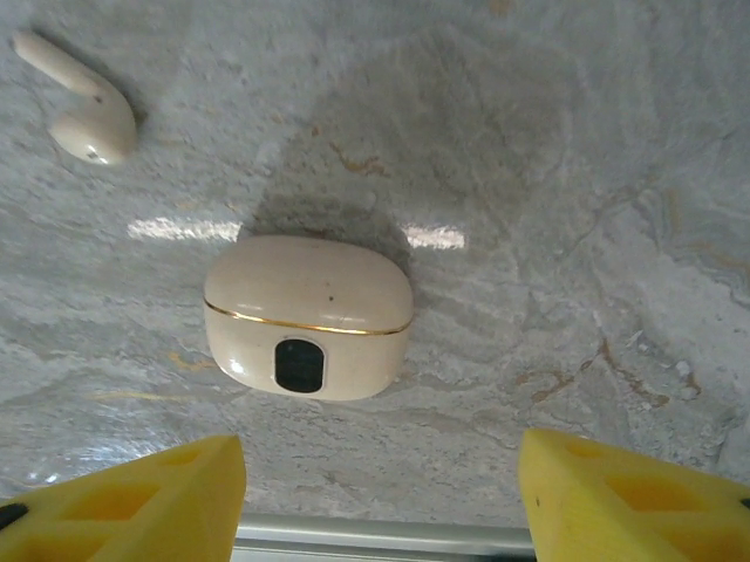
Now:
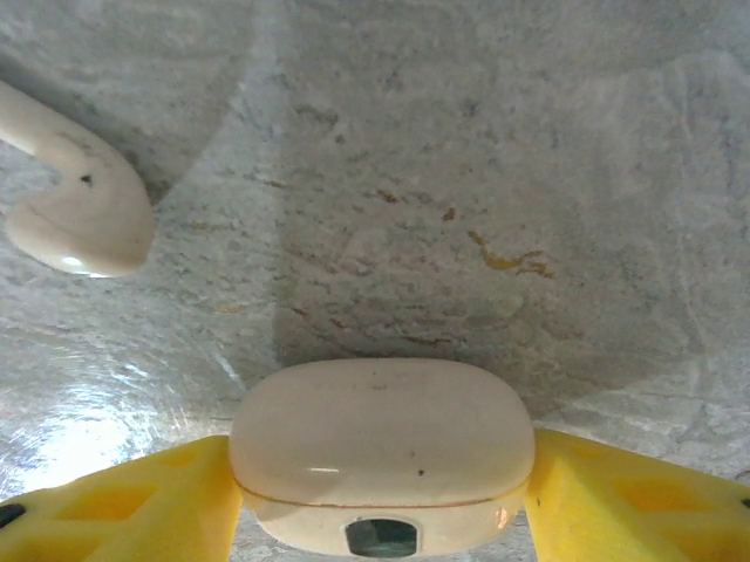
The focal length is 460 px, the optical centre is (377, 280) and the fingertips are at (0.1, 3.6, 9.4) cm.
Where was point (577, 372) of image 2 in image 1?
[427, 260]
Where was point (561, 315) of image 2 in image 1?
[404, 208]
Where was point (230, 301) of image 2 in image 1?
[186, 199]
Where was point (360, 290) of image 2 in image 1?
[268, 189]
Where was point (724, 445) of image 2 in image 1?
[560, 333]
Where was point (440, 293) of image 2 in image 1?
[319, 190]
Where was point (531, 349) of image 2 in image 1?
[390, 238]
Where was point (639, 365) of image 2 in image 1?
[470, 253]
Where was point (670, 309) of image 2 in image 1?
[477, 203]
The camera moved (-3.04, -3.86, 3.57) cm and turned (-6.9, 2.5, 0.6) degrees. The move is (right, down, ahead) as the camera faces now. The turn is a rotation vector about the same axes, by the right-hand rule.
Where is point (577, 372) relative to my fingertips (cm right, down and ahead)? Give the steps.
Same point in image 1: (427, 260)
Lens distortion: small
Without the rotation = (427, 260) rotated by (6.9, -2.5, -0.6) degrees = (407, 204)
Shift in x = 407 - 577 = -170 px
Pixels from centre = 407 - 377 = 30 px
Depth = (focal length * move right - pixels from centre * move ahead) / shift = (460 * (-3.04) - 30 * 3.57) / (-170) = (-1398.4 - 107.1) / (-170) = -1505.5 / (-170) = 8.9 cm
Right of the camera = (x - centre x) * depth / focal length = (577 - 377) * 8.9 / 460 = 3.9 cm
Down from the camera = (y - centre y) * depth / focal length = (372 - 280) * 8.9 / 460 = 1.8 cm
Offset = (right, down, depth) - fingertips = (3.9, 1.8, 8.9) - (0.1, 3.6, 9.4) = (3.8, -1.8, -0.5) cm
Between the fingers? maybe
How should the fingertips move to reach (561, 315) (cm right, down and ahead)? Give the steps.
Same point in image 1: (404, 208)
Lens distortion: small
Without the rotation = (404, 208) rotated by (6.9, -2.5, -0.6) degrees = (383, 150)
Shift in x = 383 - 561 = -178 px
Pixels from centre = 383 - 377 = 6 px
Depth = (focal length * move right - pixels from centre * move ahead) / shift = (460 * (-3.04) - 6 * 3.57) / (-178) = (-1398.4 - 21.42) / (-178) = -1419.82 / (-178) = 8.0 cm
Right of the camera = (x - centre x) * depth / focal length = (561 - 377) * 8.0 / 460 = 3.2 cm
Down from the camera = (y - centre y) * depth / focal length = (315 - 280) * 8.0 / 460 = 0.6 cm
Offset = (right, down, depth) - fingertips = (3.2, 0.6, 8.0) - (0.1, 3.6, 9.4) = (3.1, -3.0, -1.4) cm
Between the fingers? no
